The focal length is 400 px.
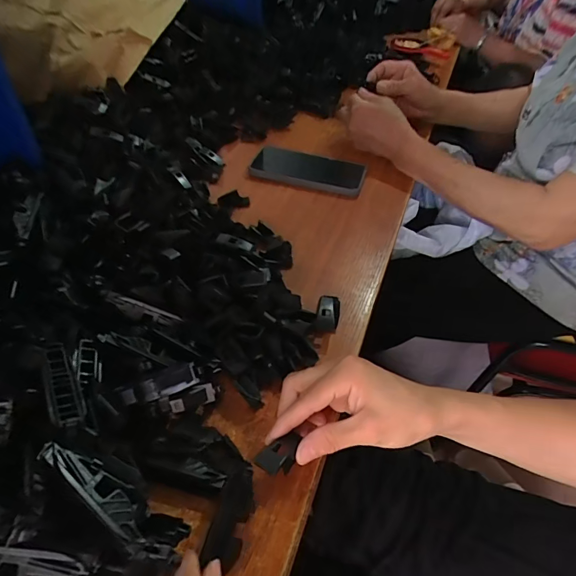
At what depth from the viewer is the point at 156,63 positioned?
2.257ft

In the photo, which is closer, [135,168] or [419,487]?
[419,487]

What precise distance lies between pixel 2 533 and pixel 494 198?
1.876 feet

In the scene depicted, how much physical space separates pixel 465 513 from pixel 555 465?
11.0 centimetres

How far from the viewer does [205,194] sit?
0.539 metres

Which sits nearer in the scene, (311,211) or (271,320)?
(271,320)

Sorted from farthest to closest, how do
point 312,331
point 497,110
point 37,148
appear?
point 497,110
point 37,148
point 312,331

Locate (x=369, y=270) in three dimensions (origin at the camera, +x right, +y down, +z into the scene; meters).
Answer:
(0.094, -0.020, 0.454)

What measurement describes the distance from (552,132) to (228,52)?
57.5 centimetres

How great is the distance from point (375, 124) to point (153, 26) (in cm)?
39.4

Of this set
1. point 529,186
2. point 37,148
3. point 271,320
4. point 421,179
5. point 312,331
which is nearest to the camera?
point 271,320

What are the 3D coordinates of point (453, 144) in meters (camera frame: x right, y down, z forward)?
(0.339, -0.294, 0.812)

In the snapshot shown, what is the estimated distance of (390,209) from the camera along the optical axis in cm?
54.5

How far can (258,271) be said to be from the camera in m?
0.401

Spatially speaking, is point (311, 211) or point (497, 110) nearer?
point (311, 211)

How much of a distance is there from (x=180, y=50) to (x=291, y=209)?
0.438 m

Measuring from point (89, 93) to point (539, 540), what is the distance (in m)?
0.727

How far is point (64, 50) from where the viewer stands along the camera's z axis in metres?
0.616

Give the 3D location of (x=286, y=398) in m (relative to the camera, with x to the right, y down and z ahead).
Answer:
(-0.001, 0.084, 0.300)

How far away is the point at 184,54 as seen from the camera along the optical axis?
73.1 centimetres

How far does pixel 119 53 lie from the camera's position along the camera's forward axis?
61.6 centimetres

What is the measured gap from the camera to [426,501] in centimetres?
40.3

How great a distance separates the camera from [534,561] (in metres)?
0.353
